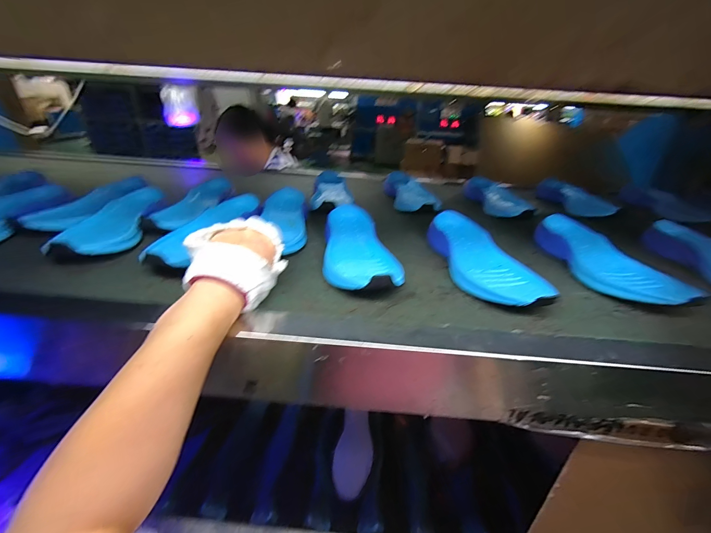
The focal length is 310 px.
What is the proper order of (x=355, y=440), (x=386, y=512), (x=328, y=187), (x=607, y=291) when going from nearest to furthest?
(x=607, y=291)
(x=386, y=512)
(x=355, y=440)
(x=328, y=187)

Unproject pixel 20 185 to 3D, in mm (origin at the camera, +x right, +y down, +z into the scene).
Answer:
(-654, -159, 604)

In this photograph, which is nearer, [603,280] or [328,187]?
[603,280]

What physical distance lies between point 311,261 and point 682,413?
0.56 m

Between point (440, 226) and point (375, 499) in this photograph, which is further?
point (375, 499)

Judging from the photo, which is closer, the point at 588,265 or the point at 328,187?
the point at 588,265

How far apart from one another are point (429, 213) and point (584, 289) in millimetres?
296

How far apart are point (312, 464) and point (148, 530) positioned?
277 mm

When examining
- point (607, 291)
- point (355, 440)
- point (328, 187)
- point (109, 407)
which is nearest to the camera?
point (109, 407)

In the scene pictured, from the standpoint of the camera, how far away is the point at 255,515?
55.6 cm

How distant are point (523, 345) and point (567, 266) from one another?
0.23 m

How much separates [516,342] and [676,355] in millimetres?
152

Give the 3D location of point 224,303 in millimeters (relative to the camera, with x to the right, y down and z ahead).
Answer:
(-127, 35, 299)

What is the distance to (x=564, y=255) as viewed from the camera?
483 millimetres

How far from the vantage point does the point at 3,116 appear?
44.18 inches

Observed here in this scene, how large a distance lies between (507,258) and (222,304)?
38.5 cm

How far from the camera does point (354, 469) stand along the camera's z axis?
1.997 ft

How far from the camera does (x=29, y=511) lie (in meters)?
0.20

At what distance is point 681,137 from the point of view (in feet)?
3.10

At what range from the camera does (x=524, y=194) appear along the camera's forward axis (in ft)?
2.80

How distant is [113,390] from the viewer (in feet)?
0.80

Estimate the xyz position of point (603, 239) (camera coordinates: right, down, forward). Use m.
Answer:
(0.389, -0.042, 0.487)

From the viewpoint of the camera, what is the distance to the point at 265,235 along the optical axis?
14.58 inches
